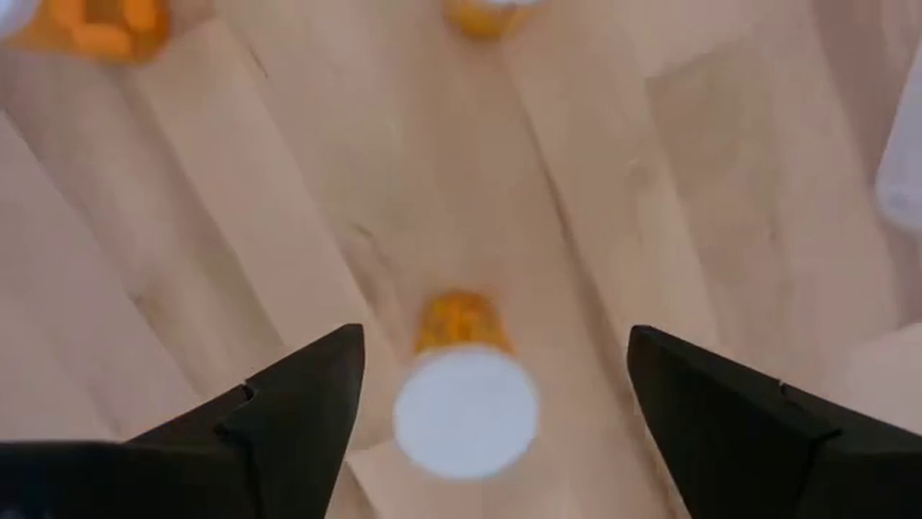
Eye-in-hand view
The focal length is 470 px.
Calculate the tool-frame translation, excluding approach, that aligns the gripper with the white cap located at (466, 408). left by 0.3 in and down by 1.6 in
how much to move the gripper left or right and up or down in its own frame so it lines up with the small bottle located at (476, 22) left by 0.1 in and up by 3.1 in
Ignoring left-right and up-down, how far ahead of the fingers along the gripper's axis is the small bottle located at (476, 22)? 4.0 in
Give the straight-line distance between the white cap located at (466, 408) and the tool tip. 2.0 in
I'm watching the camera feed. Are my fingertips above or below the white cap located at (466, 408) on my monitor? above
